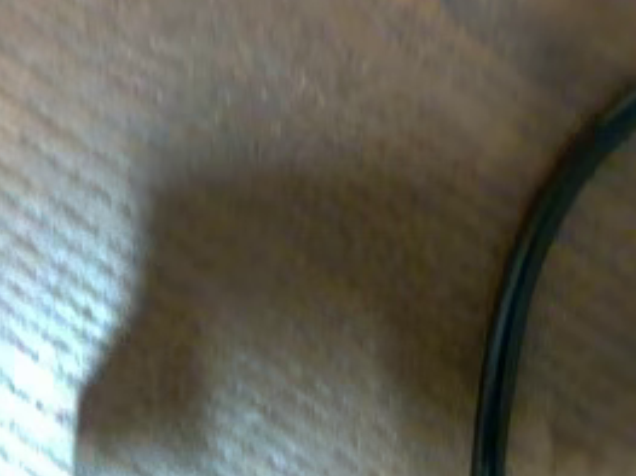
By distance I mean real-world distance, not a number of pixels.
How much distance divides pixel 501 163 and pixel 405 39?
21 mm

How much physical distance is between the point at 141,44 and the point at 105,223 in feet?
0.081

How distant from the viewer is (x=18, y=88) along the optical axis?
0.106m

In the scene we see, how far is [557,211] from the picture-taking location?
10.7cm

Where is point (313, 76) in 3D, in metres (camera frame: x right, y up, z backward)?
(-0.001, 0.022, -0.106)

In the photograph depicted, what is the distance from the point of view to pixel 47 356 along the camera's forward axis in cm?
11.0

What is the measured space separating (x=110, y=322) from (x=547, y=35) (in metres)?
0.071

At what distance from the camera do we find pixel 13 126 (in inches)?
4.21

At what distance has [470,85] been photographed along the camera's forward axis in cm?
10.6

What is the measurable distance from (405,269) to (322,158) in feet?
0.062

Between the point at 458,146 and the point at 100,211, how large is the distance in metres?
0.050

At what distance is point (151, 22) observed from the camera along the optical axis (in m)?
0.105

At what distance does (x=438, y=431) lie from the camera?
111mm

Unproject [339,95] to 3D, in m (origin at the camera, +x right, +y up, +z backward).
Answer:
(0.003, 0.019, -0.106)

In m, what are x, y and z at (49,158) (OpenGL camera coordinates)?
(-0.037, 0.011, -0.107)

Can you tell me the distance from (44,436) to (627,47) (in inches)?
3.81

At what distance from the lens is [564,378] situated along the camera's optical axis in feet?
0.363

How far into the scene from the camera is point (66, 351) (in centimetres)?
11.0
